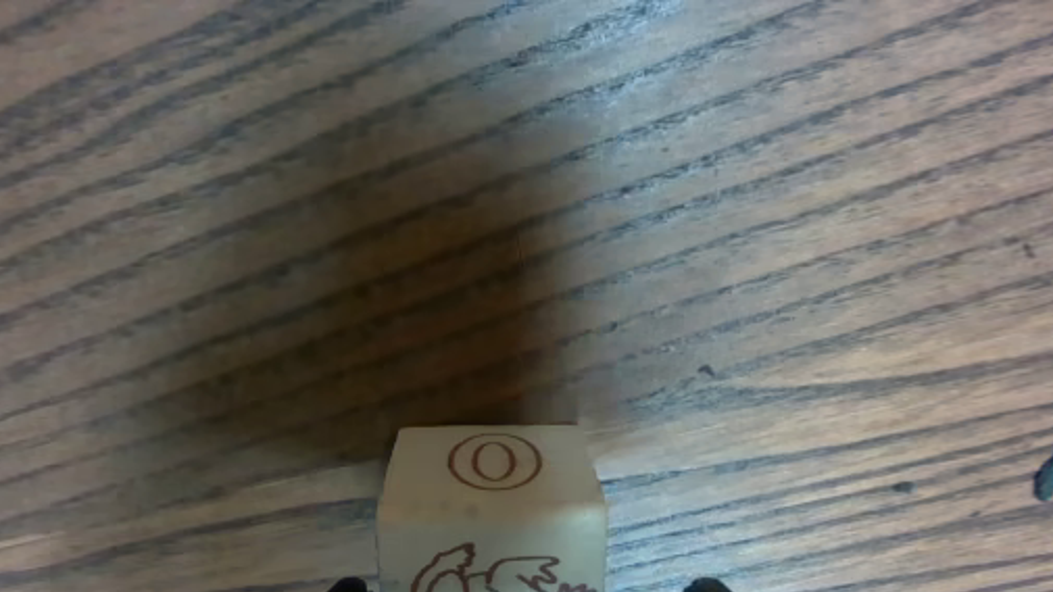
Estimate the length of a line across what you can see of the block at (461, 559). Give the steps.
Real size ≈ 2.9 cm
Endpoints: (380, 559), (603, 559)
Size in the image = 603 − 380 = 223 px
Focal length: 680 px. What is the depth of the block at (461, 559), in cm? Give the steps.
Depth = focal length × real size / size in the image = 680 × 2.9 / 223 = 8.8 cm
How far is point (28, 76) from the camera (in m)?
0.097
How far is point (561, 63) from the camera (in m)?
0.100
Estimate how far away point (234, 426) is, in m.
0.114
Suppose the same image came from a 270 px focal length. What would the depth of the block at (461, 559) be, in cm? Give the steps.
Depth = focal length × real size / size in the image = 270 × 2.9 / 223 = 3.5 cm
